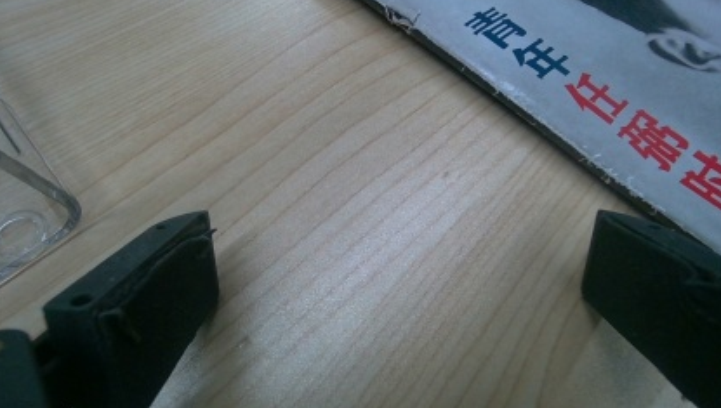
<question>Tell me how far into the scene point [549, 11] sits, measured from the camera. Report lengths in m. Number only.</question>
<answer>0.132</answer>
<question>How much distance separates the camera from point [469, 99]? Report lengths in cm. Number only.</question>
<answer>12.3</answer>
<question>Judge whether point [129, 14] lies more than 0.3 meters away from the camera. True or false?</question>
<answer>false</answer>
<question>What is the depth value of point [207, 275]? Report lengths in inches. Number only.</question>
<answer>3.2</answer>
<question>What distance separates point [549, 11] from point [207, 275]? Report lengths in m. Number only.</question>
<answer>0.140</answer>
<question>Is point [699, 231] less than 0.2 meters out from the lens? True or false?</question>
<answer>true</answer>
